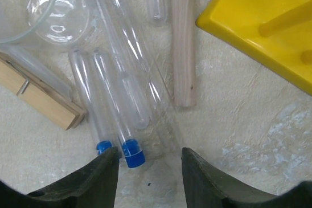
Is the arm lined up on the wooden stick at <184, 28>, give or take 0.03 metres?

No

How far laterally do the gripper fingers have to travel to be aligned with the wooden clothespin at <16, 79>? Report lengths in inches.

3.4 inches to the left to line up with the wooden clothespin at <16, 79>.

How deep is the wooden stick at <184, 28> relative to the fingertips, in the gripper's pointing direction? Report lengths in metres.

Roughly 0.065 metres ahead of the tips.

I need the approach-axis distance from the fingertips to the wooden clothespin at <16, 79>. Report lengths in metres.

Around 0.040 metres to go.

